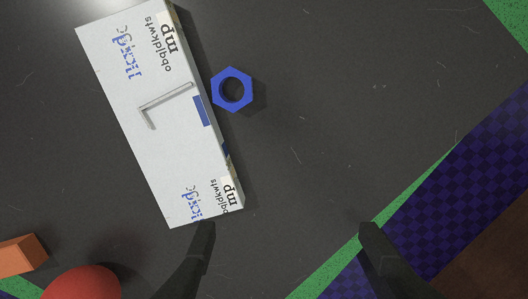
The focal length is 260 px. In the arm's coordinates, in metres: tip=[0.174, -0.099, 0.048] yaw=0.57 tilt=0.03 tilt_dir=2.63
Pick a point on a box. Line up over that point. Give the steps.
Box: pixel (182, 123)
Spot straight below the gripper: (276, 146)
Offset right in the picture ~ -0.078 m
Offset up in the picture ~ 0.025 m
Picture right, in the arm's axes = (cos(yaw), sin(yaw)) = (cos(0.57), sin(0.57)) = (0.842, 0.540)
Picture up, in the arm's axes = (-sin(yaw), cos(yaw)) = (-0.540, 0.842)
Move = offset right * picture right + offset up * picture up = -0.078 * (0.842, 0.540) + 0.025 * (-0.540, 0.842) = (-0.079, -0.021) m
Target = tip + move = (0.174, -0.099) + (-0.079, -0.021) = (0.095, -0.120) m
Length of the move = sqrt((-0.079)**2 + (-0.021)**2) = 0.082 m
Already lined up (within 0.02 m)? 0.082 >= 0.02, so no
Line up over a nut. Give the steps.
Nut: pixel (220, 94)
Spot straight below the gripper: (276, 146)
Offset right in the picture ~ -0.047 m
Offset up in the picture ~ 0.047 m
Picture right, in the arm's axes = (cos(yaw), sin(yaw)) = (cos(0.57), sin(0.57)) = (0.842, 0.540)
Picture up, in the arm's axes = (-sin(yaw), cos(yaw)) = (-0.540, 0.842)
Move = offset right * picture right + offset up * picture up = -0.047 * (0.842, 0.540) + 0.047 * (-0.540, 0.842) = (-0.065, 0.014) m
Target = tip + move = (0.174, -0.099) + (-0.065, 0.014) = (0.109, -0.085) m
Length of the move = sqrt((-0.065)**2 + 0.014**2) = 0.066 m
Already lined up (within 0.02 m)? 0.066 >= 0.02, so no
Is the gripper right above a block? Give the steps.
Block: pixel (20, 255)
Spot straight below the gripper: (276, 146)
Offset right in the picture ~ -0.245 m
Offset up in the picture ~ -0.106 m
Picture right, in the arm's axes = (cos(yaw), sin(yaw)) = (cos(0.57), sin(0.57)) = (0.842, 0.540)
Picture up, in the arm's axes = (-sin(yaw), cos(yaw)) = (-0.540, 0.842)
Move = offset right * picture right + offset up * picture up = -0.245 * (0.842, 0.540) + (-0.106) * (-0.540, 0.842) = (-0.149, -0.222) m
Target = tip + move = (0.174, -0.099) + (-0.149, -0.222) = (0.025, -0.321) m
Length of the move = sqrt((-0.149)**2 + (-0.222)**2) = 0.267 m
Lined up (within 0.02 m)? 0.267 >= 0.02, so no
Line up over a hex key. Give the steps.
Hex key: pixel (160, 100)
Spot straight below the gripper: (276, 146)
Offset right in the picture ~ -0.092 m
Offset up in the picture ~ 0.044 m
Picture right, in the arm's axes = (cos(yaw), sin(yaw)) = (cos(0.57), sin(0.57)) = (0.842, 0.540)
Picture up, in the arm's axes = (-sin(yaw), cos(yaw)) = (-0.540, 0.842)
Move = offset right * picture right + offset up * picture up = -0.092 * (0.842, 0.540) + 0.044 * (-0.540, 0.842) = (-0.101, -0.013) m
Target = tip + move = (0.174, -0.099) + (-0.101, -0.013) = (0.073, -0.112) m
Length of the move = sqrt((-0.101)**2 + (-0.013)**2) = 0.102 m
Already lined up (within 0.02 m)? 0.102 >= 0.02, so no
